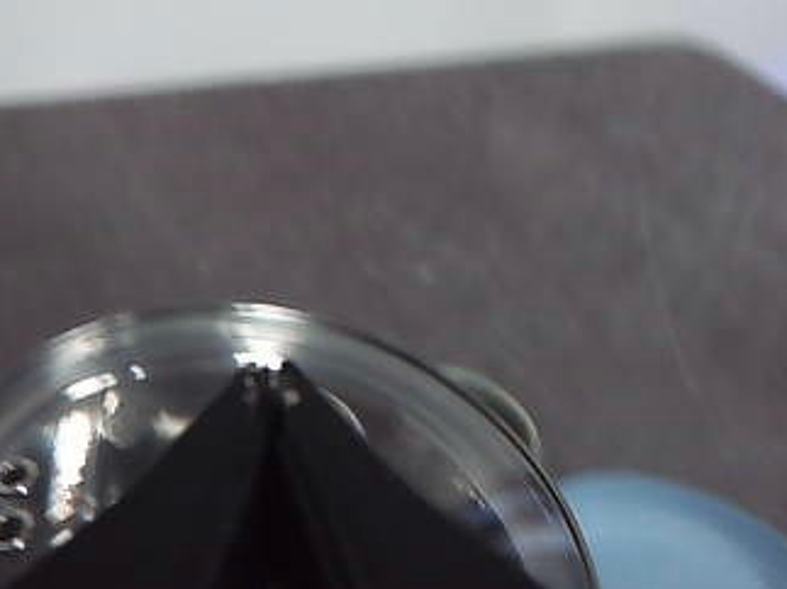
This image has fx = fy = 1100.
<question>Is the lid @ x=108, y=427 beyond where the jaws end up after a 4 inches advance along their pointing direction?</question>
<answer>yep</answer>
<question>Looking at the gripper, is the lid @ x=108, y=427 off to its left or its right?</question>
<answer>For the lid @ x=108, y=427, it's left.</answer>
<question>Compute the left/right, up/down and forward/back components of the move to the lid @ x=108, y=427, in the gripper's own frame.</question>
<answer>You'd move 2.5 inches left, 7.1 inches down and 10.5 inches forward.</answer>
